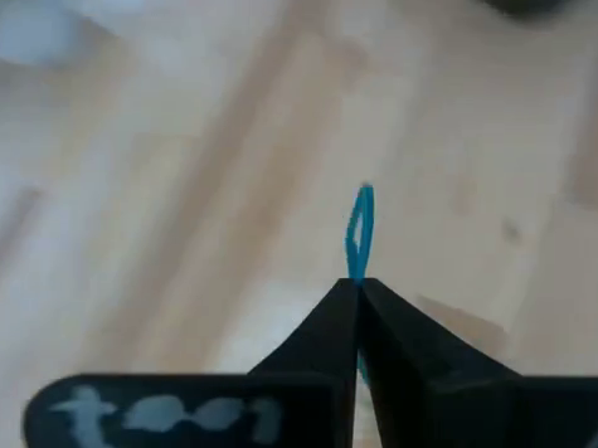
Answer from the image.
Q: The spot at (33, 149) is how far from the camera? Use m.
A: around 0.307m
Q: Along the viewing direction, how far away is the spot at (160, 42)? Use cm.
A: around 30.7cm
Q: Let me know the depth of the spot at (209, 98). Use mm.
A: around 277mm
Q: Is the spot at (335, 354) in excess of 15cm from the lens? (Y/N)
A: N
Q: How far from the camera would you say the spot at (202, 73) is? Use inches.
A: around 11.3in
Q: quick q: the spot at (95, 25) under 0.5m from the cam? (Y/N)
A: Y
